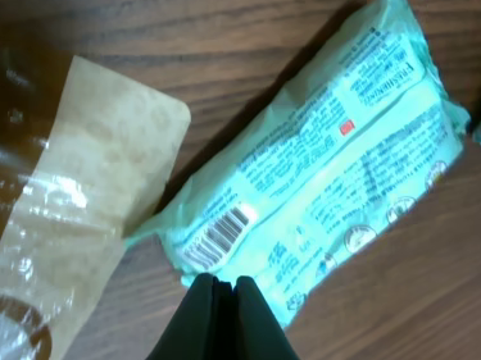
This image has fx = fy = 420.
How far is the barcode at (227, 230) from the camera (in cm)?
14.5
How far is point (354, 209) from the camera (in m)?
0.158
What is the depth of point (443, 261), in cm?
23.9
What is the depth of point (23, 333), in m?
0.136
